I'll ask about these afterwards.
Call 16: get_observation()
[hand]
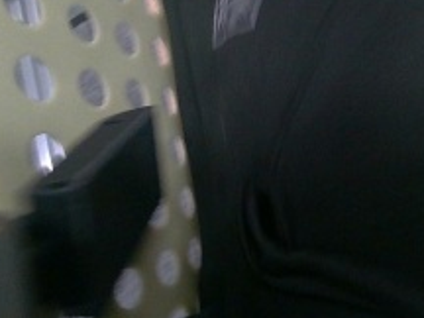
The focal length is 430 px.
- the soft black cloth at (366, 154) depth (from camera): 114mm.
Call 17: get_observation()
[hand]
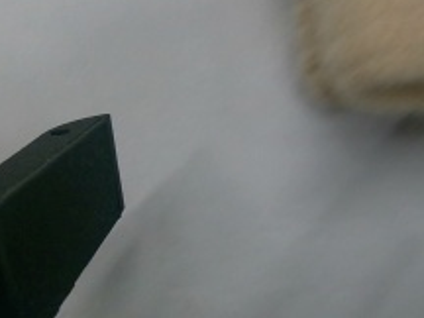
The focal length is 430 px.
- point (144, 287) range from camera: 116mm.
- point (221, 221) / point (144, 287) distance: 26mm.
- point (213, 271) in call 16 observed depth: 126mm.
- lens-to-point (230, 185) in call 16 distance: 131mm.
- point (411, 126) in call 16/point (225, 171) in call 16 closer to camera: Point (411, 126) in call 16.
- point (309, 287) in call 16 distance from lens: 120mm.
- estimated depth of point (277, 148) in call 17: 126mm.
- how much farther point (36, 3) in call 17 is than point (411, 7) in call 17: 48mm.
